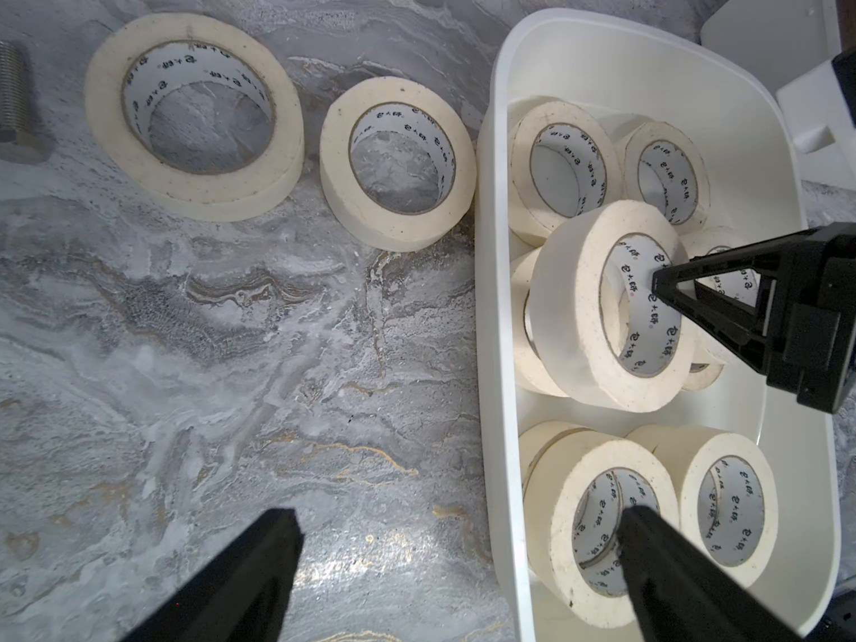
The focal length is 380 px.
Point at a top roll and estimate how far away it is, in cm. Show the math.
Pixel: (165, 52)
Opposite edges: (135, 181), (263, 46)
Apparent size = √((263 - 135)² + (181 - 46)²) = 186 px
True size ≈ 11.4 cm
Depth = focal length · true size / apparent size = 380 · 11.4 / 186 = 23.3 cm
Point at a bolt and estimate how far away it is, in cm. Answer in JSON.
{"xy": [14, 144], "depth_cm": 21.1}
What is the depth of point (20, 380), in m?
0.22
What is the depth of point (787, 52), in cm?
36.5
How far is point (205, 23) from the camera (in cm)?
23.8
